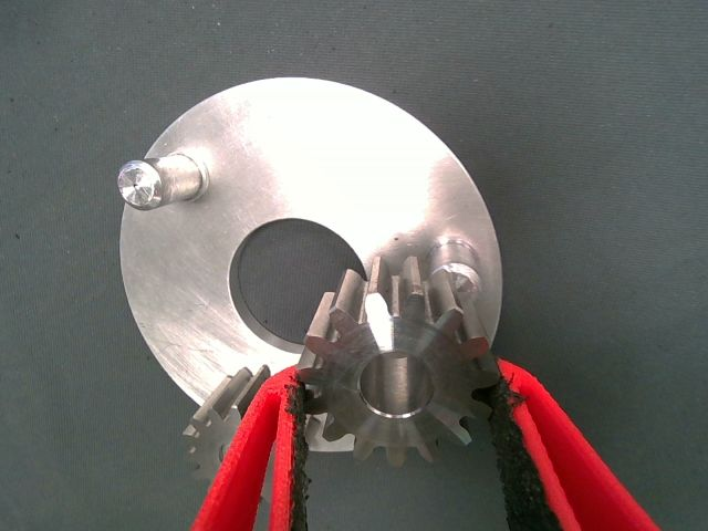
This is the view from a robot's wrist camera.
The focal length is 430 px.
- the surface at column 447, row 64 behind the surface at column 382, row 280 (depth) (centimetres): 3.1
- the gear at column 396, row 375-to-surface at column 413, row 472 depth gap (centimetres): 8.8
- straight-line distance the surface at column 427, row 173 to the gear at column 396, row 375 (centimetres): 6.9
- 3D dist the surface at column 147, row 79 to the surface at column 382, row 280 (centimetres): 11.2
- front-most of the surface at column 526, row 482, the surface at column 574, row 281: surface at column 526, row 482
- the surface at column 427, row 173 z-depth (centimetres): 13.1
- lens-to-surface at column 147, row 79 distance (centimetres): 14.2
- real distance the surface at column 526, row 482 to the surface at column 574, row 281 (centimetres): 8.7
